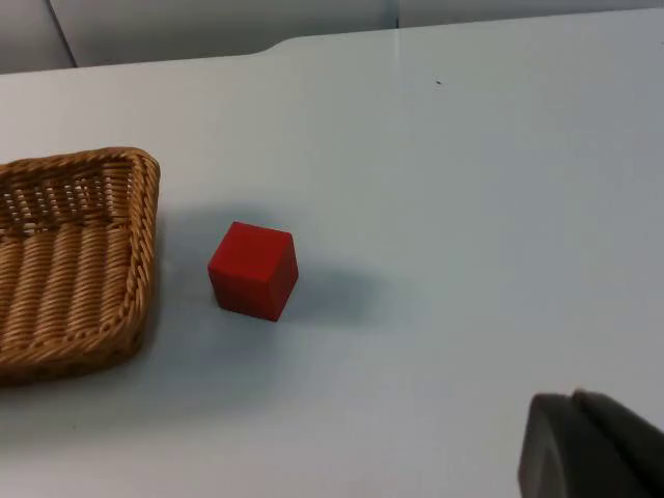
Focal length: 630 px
[request] Camera-to-spot at pixel (149, 391) range?
[reply] 455mm.
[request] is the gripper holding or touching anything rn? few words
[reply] nothing visible
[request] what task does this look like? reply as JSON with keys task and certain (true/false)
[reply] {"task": "possibly picking up the red cube and placing it in the basket", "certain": false}
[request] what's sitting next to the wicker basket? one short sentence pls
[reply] A red cube is on the table to the right of the basket.
[request] does the camera sit more than 940mm from the spot at pixel (246, 291)
True or false?
[reply] False.
[request] Guess how far the cube at (254, 270) is from the lens.
[reply] 456mm.
[request] The spot at pixel (361, 414) — depth?
[reply] 431mm.
